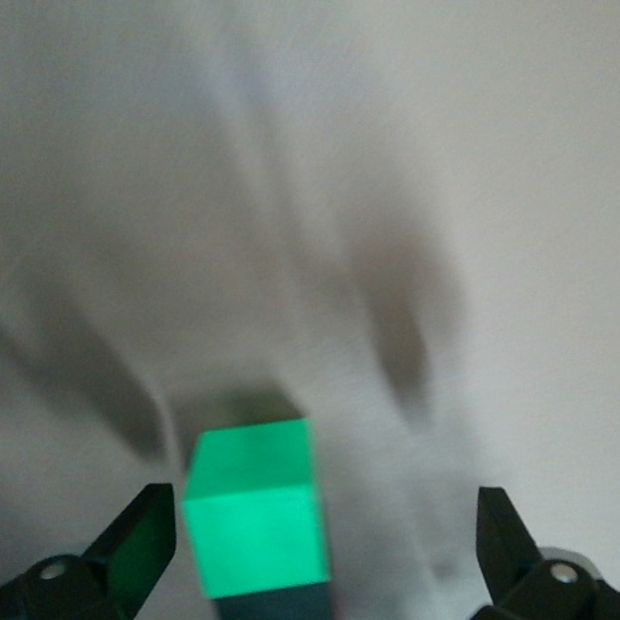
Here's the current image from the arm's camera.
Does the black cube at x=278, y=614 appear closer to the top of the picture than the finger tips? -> No
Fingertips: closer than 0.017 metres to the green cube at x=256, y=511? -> No
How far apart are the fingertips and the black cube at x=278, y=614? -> roughly 3.0 centimetres
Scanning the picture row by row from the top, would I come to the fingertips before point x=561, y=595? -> Yes
